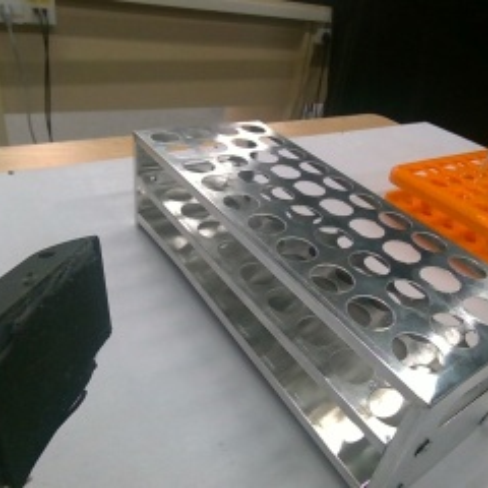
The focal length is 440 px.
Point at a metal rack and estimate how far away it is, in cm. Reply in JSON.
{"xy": [385, 330], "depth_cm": 16.4}
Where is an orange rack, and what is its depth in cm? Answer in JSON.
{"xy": [460, 202], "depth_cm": 34.4}
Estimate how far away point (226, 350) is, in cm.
24.2
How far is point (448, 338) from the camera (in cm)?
16.6
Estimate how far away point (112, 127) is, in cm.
219.4
